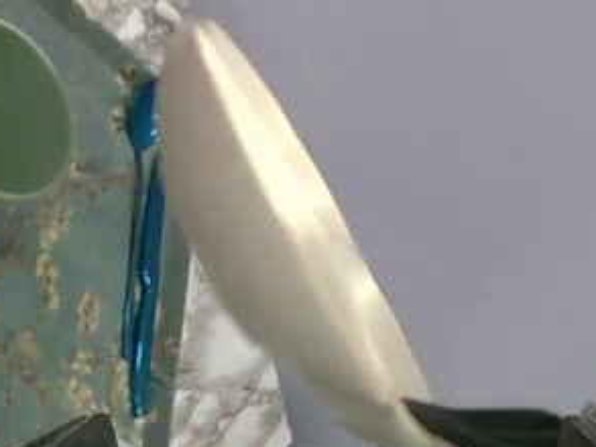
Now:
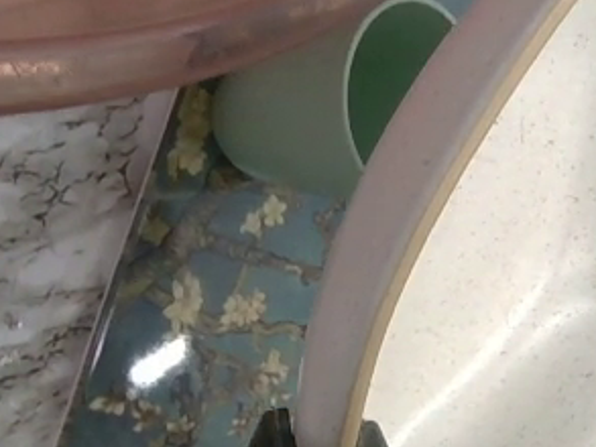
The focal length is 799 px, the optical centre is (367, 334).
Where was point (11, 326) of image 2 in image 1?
out of view
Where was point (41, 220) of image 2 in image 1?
out of view
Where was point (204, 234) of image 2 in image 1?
out of view
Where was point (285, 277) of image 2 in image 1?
out of view
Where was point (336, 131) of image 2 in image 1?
out of view
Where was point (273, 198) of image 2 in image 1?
out of view
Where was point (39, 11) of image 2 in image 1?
out of view
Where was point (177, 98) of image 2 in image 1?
out of view
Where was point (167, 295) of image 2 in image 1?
out of view
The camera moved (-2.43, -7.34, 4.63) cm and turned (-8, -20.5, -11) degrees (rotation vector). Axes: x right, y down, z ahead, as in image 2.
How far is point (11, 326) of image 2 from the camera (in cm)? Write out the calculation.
In image 1: out of view, so can't triangulate
Estimated depth ~ 31.5 cm
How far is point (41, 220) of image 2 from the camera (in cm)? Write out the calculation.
In image 1: out of view, so can't triangulate
Estimated depth ~ 31.7 cm
